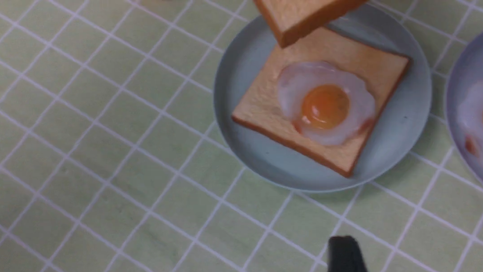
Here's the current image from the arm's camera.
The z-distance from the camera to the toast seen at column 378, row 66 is 353 millimeters.
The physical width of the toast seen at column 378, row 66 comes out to 111 millimeters.
